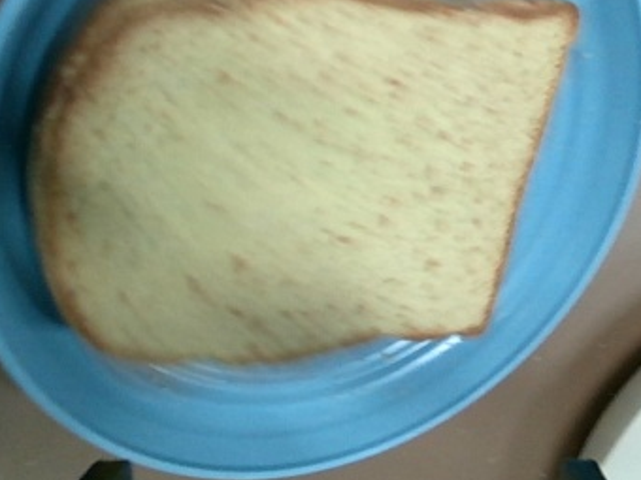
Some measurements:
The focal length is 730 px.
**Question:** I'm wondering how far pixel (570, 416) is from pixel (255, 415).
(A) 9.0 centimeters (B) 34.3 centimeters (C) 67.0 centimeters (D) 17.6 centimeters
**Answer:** D

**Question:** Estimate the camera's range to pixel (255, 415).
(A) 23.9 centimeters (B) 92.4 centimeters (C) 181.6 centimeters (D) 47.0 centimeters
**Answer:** A

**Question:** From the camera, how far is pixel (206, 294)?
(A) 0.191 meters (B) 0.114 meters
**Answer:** A

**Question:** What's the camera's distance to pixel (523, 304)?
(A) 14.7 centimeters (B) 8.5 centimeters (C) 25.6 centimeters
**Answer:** C

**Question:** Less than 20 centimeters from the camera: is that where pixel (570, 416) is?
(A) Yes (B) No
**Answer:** B

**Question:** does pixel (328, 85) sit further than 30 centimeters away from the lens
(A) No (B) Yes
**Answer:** A

